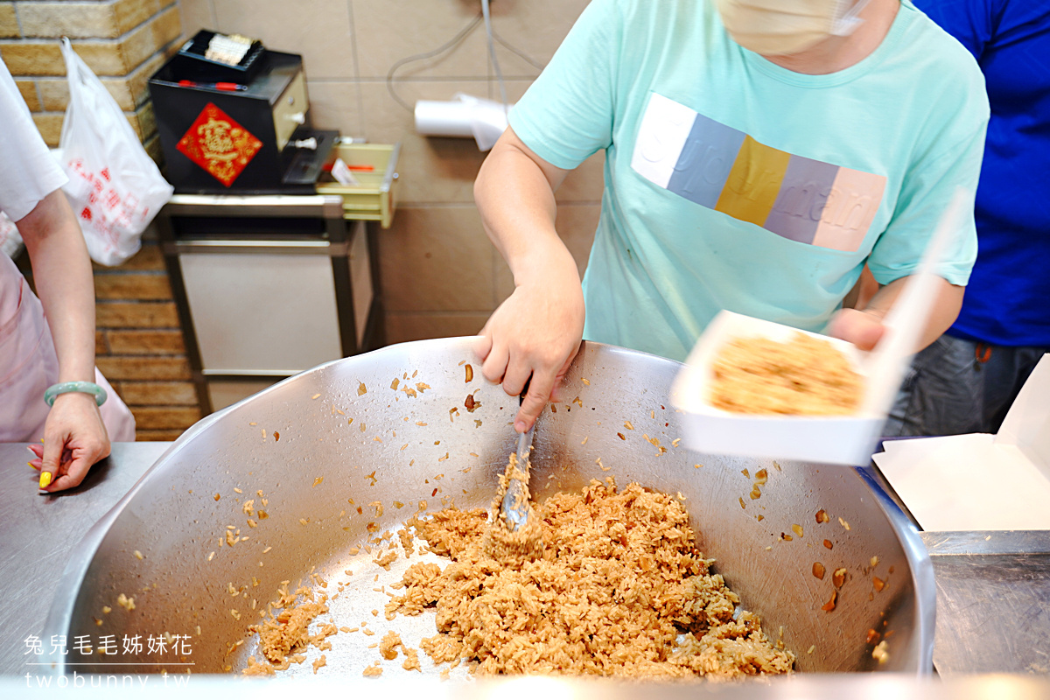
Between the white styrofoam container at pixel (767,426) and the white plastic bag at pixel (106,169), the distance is 1.265 m.
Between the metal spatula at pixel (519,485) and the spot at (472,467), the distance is 0.071 m.
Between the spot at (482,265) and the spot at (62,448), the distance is 1.220 m.
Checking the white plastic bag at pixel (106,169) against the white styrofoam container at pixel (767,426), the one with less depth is the white styrofoam container.
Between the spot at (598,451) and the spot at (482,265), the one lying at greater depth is the spot at (482,265).
